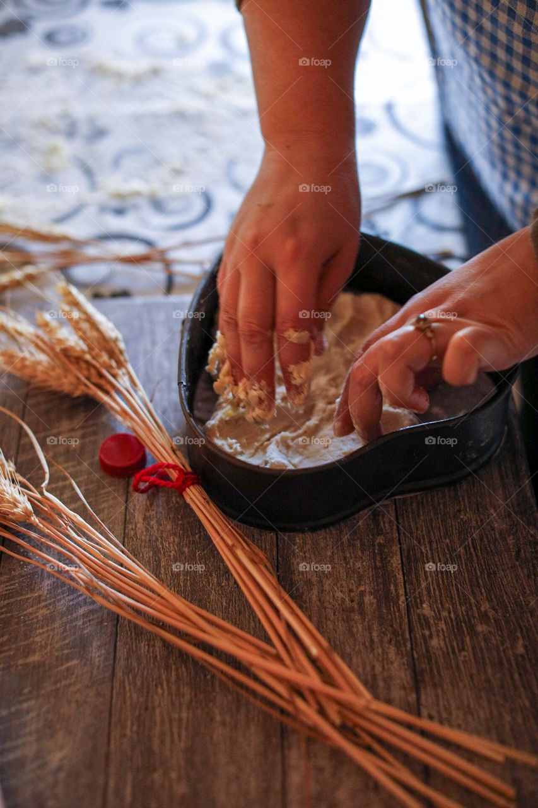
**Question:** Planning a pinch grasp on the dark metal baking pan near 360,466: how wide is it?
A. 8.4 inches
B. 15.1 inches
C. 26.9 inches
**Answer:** A

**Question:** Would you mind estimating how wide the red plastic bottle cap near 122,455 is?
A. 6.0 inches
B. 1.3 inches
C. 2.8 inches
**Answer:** B

